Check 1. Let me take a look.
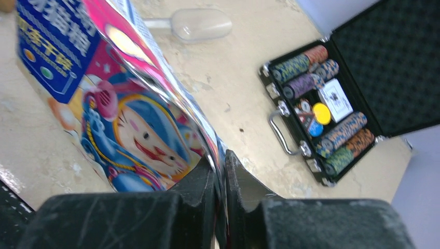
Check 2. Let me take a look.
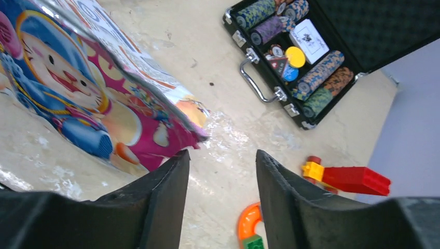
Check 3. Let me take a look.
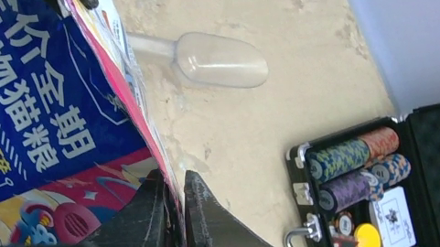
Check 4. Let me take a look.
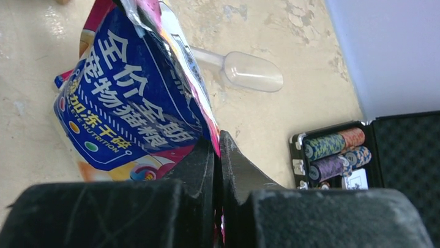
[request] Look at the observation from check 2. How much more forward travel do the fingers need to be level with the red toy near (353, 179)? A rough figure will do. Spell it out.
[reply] Twelve centimetres.
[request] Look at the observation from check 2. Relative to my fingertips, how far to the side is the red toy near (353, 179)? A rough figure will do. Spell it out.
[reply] Twenty-three centimetres right.
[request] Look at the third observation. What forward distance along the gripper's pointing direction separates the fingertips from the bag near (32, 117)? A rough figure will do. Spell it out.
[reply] Five centimetres.
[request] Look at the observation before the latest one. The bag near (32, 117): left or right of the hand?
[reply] Left.
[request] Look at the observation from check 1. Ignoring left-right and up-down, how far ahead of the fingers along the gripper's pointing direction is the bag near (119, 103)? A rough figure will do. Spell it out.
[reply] Four centimetres.
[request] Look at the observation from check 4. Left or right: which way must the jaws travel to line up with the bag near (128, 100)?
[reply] Left.
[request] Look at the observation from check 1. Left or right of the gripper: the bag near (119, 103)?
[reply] Left.
